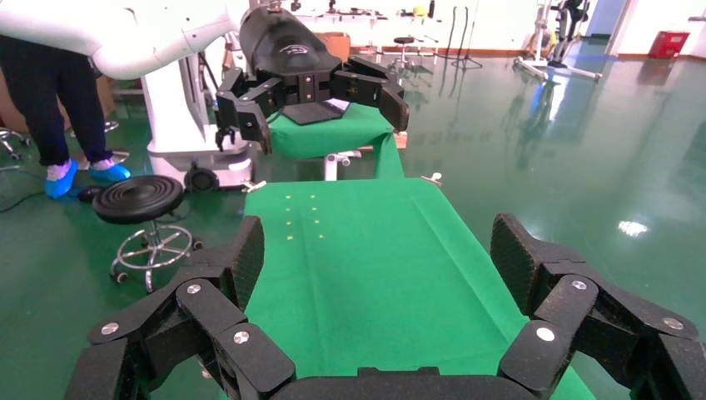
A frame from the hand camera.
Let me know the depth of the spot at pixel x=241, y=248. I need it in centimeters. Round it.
Around 12 centimetres
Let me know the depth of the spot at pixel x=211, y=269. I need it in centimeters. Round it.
Around 11 centimetres
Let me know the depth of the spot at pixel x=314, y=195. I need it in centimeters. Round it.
Around 97 centimetres
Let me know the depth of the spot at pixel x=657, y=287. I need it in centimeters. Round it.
Around 141 centimetres
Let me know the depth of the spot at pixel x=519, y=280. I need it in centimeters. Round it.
Around 12 centimetres
